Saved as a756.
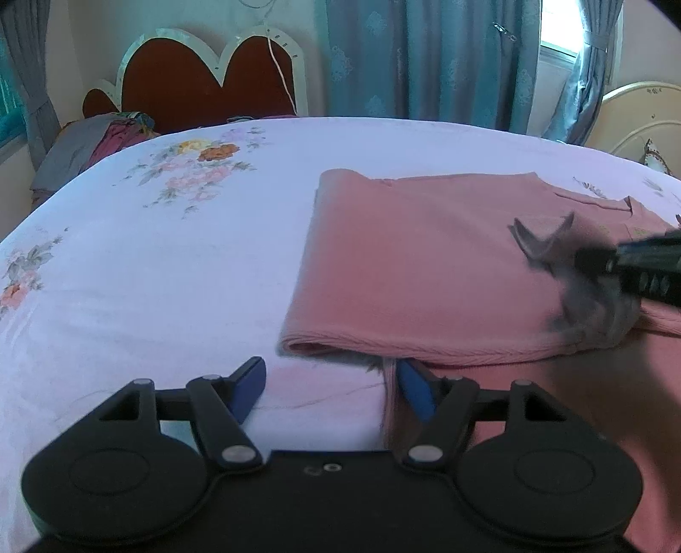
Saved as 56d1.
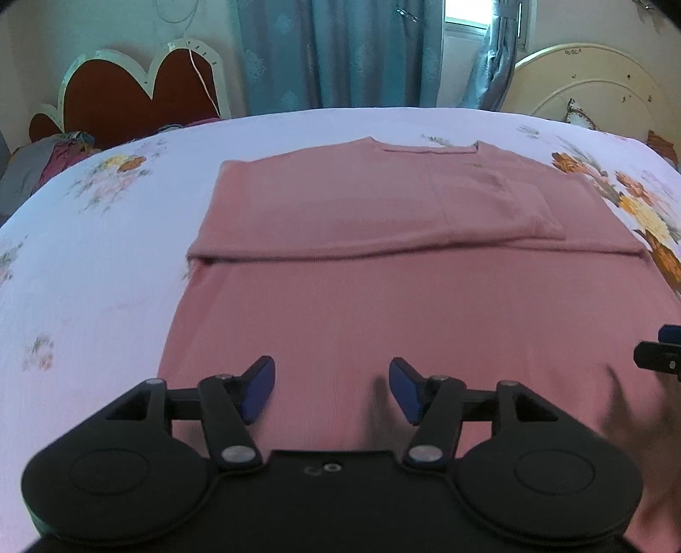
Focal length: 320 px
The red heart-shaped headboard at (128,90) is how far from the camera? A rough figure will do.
Approximately 1.05 metres

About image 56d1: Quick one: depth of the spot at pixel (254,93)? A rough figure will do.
Approximately 1.14 metres

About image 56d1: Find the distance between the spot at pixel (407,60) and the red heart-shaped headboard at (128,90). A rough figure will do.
Approximately 1.29 metres

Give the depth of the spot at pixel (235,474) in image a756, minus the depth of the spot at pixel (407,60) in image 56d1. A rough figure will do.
-0.97 metres

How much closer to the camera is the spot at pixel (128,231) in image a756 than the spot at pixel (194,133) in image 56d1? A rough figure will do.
0.24 metres

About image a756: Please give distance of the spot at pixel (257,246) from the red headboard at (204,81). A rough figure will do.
Approximately 1.36 metres

